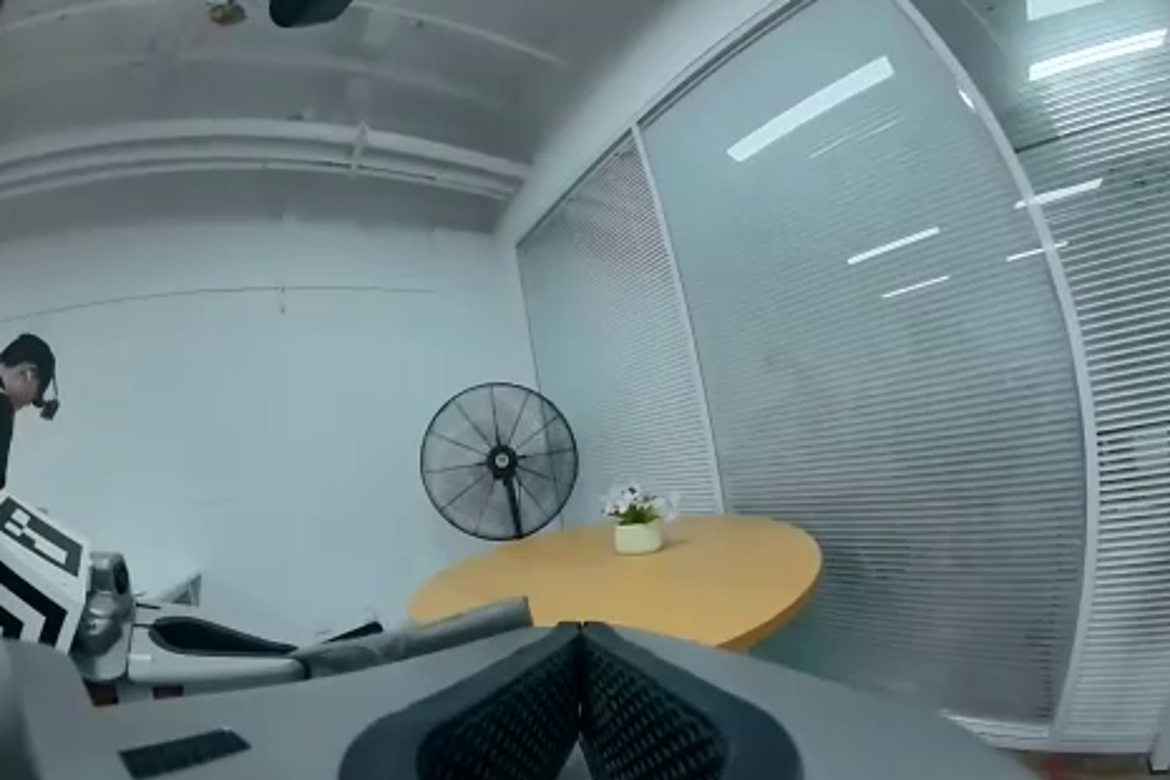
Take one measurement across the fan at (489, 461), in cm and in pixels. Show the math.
True size ≈ 79.2 cm
Edge pixels: (421, 461), (577, 461)
Size in the image = 577 - 421 = 156 px
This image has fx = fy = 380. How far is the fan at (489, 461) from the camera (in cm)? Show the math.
Distance from the camera = focal length × true size / size in the image = 380 × 79.2 / 156 = 192.9 cm
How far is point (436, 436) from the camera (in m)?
1.85
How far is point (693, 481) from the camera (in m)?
1.42
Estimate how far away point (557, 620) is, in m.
0.63
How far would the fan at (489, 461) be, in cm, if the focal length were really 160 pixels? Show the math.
Distance from the camera = focal length × true size / size in the image = 160 × 79.2 / 156 = 81.2 cm
